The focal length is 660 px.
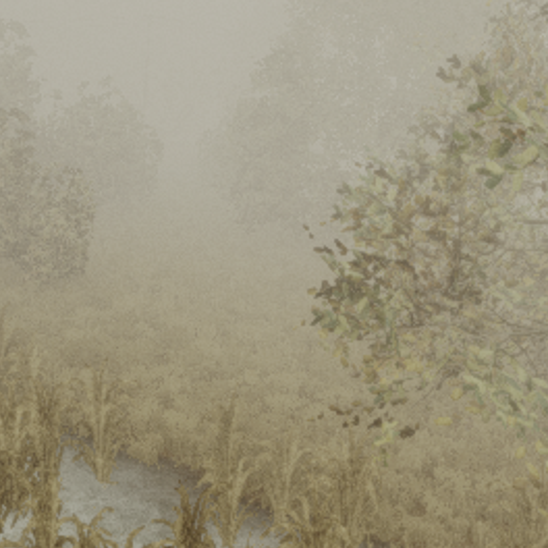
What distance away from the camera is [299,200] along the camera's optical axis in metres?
26.0

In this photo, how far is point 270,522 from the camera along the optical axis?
29.1 feet

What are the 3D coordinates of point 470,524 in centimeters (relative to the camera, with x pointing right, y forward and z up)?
(251, 915, -318)

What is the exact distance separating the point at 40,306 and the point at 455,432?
28.6 feet

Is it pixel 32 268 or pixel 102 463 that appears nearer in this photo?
pixel 102 463

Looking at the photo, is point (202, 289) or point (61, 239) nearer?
point (61, 239)

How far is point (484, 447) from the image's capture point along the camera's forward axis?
1041 cm

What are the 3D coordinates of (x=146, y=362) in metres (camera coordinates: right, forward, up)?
(-2.45, 12.68, -1.60)

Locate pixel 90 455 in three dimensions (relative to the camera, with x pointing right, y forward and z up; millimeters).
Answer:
(-2499, 9113, -2392)

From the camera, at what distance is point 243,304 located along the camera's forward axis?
1617 cm

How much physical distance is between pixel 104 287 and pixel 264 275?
4672 mm

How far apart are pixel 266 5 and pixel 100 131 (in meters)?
28.7

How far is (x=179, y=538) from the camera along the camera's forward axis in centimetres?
650

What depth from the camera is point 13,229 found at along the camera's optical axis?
1757 centimetres

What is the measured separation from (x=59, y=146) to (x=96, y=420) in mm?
18829

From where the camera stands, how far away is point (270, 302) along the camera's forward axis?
16.8 meters

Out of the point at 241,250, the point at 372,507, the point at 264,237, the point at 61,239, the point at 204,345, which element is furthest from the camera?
the point at 264,237

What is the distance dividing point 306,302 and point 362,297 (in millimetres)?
9485

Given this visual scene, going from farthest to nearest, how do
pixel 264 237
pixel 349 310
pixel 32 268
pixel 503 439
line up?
1. pixel 264 237
2. pixel 32 268
3. pixel 503 439
4. pixel 349 310

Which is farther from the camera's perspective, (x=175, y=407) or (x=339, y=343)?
(x=175, y=407)

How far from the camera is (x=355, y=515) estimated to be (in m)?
7.79

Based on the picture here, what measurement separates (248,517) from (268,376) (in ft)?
10.6
